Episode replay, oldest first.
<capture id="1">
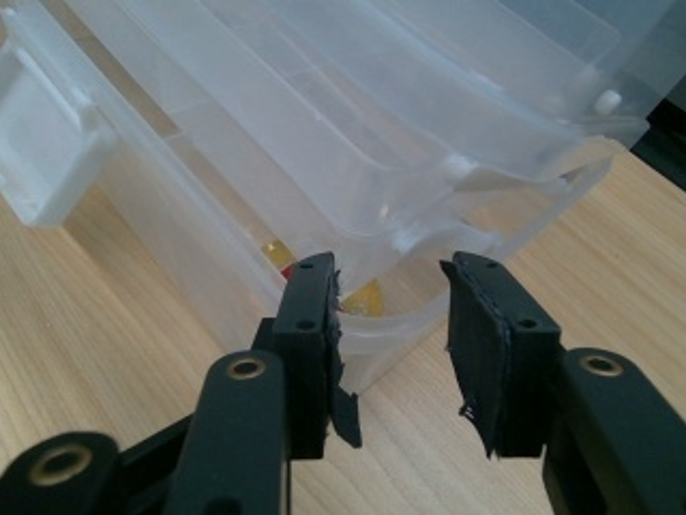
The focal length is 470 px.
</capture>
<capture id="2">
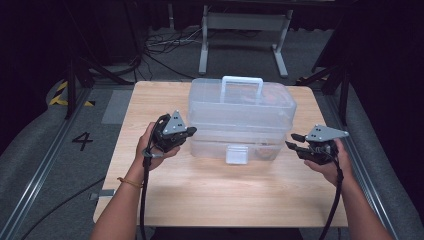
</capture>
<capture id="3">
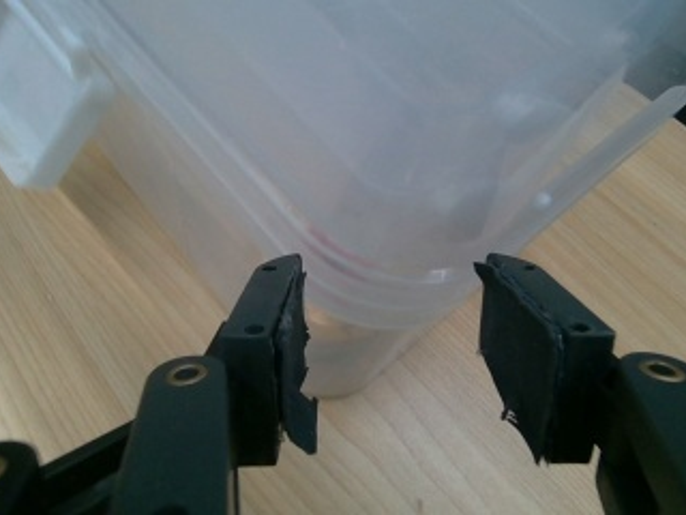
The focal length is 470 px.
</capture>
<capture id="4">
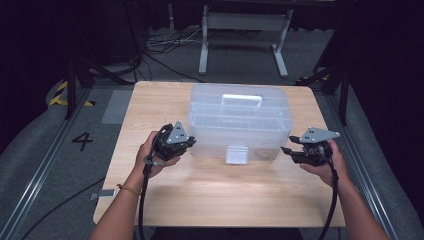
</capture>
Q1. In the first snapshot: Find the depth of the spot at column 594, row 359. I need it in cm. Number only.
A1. 6.8

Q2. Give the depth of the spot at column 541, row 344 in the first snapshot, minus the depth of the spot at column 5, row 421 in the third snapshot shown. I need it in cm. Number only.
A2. -10.0

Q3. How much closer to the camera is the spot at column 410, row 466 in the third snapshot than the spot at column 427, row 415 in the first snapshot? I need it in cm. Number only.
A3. 3.6

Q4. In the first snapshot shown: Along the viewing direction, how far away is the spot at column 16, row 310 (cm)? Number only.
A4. 21.3

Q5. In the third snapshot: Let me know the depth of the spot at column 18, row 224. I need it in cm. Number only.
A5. 21.2

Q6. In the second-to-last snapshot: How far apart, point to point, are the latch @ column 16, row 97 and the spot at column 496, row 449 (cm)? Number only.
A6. 23.8

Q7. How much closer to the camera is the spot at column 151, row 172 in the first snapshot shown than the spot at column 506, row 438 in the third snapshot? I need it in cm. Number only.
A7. 4.4

